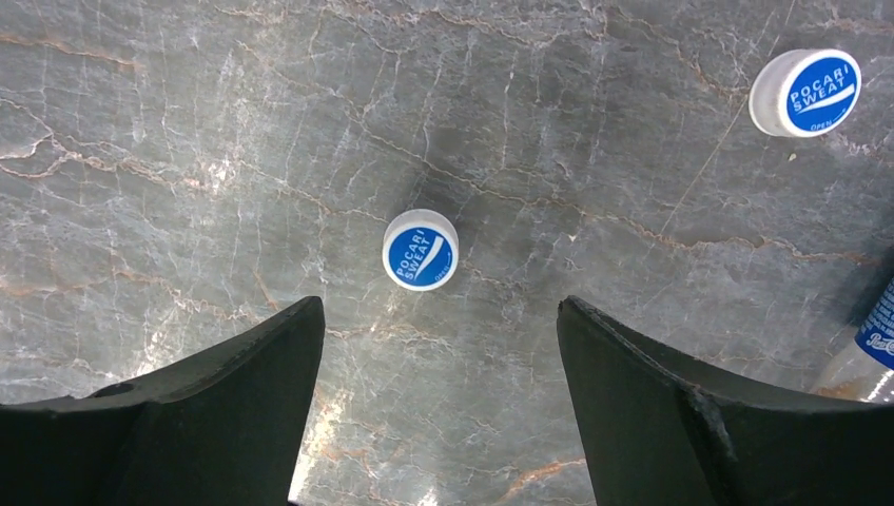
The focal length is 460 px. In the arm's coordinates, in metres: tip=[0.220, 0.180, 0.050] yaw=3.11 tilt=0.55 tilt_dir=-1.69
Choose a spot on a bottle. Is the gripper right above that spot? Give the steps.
Bottle: at (858, 374)
Where the gripper would land: (436, 273)
Offset right in the picture ≈ 0.206 m
Offset up in the picture ≈ -0.065 m
Picture right, in the arm's axes = (cos(yaw), sin(yaw)) = (cos(3.11), sin(3.11)) = (-1.000, 0.032)
Picture up, in the arm's axes = (-sin(yaw), cos(yaw)) = (-0.032, -1.000)
Move = offset right × picture right + offset up × picture up = 0.206 × (-1.000, 0.032) + (-0.065) × (-0.032, -1.000) = (-0.204, 0.072) m
Goal = tip + move = (0.220, 0.180) + (-0.204, 0.072) = (0.016, 0.252) m
Distance to move = √((-0.204)² + 0.072²) = 0.216 m
Lined up (within 0.02 m)? 0.216 ≥ 0.02, so no
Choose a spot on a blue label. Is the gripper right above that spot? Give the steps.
Blue label: at (823, 86)
Where the gripper would land: (436, 273)
Offset right in the picture ≈ 0.134 m
Offset up in the picture ≈ 0.067 m
Picture right, in the arm's axes = (cos(yaw), sin(yaw)) = (cos(3.11), sin(3.11)) = (-1.000, 0.032)
Picture up, in the arm's axes = (-sin(yaw), cos(yaw)) = (-0.032, -1.000)
Move = offset right × picture right + offset up × picture up = 0.134 × (-1.000, 0.032) + 0.067 × (-0.032, -1.000) = (-0.136, -0.063) m
Goal = tip + move = (0.220, 0.180) + (-0.136, -0.063) = (0.084, 0.117) m
Distance to move = √((-0.136)² + (-0.063)²) = 0.150 m
Lined up (within 0.02 m)? 0.150 ≥ 0.02, so no
